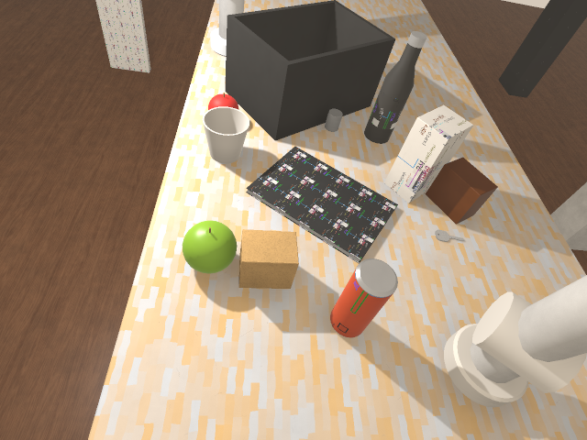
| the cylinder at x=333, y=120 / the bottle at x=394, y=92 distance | 5.6 inches. |
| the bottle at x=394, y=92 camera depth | 28.9 inches. |
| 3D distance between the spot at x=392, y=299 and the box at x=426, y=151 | 10.4 inches. |
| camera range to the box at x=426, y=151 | 25.3 inches. |
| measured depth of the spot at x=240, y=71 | 30.4 inches. |
